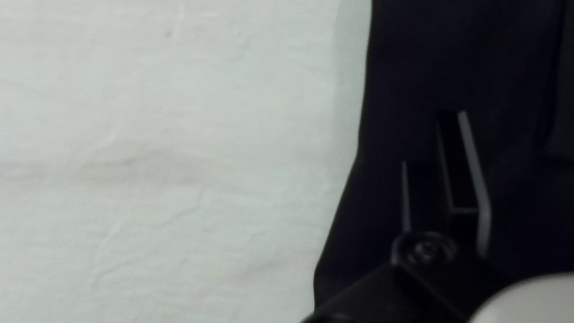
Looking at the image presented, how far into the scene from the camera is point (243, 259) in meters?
0.195

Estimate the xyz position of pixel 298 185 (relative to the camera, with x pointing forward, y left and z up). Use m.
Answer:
(0.182, -0.004, -0.007)

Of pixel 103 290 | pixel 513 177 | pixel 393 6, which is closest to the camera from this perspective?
pixel 393 6

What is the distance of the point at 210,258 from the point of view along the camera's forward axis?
7.61 inches

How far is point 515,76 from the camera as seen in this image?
163 mm

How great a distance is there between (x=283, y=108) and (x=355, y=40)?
0.087ft

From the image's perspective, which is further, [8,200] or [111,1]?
[8,200]

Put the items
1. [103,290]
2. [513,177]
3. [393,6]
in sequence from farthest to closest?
[103,290] → [513,177] → [393,6]

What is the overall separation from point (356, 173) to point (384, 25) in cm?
4.1

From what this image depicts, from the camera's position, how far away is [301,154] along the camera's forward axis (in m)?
0.177

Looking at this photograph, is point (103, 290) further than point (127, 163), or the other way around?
point (103, 290)

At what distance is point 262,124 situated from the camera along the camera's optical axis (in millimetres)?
171

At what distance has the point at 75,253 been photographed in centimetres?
18.8

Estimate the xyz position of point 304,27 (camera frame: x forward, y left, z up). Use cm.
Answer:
(15.8, -0.4, 3.3)

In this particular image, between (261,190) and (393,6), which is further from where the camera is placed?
(261,190)

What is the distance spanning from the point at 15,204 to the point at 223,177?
0.054 metres

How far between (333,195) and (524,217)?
56 mm

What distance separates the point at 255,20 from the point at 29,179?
2.84 inches

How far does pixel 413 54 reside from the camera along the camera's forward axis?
0.157 meters

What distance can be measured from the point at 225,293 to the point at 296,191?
4.2 centimetres

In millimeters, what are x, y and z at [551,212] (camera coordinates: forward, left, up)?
(176, -76, -15)

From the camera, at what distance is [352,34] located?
15.9 cm

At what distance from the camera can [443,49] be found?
0.514 ft
